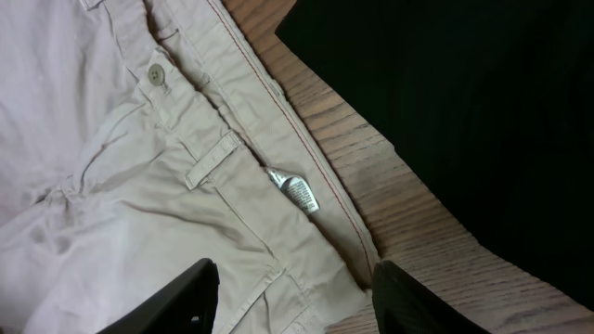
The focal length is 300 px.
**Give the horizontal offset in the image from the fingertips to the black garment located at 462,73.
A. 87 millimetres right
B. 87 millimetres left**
A. 87 millimetres right

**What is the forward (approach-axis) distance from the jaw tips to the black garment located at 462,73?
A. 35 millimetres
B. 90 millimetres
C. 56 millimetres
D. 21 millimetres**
B. 90 millimetres

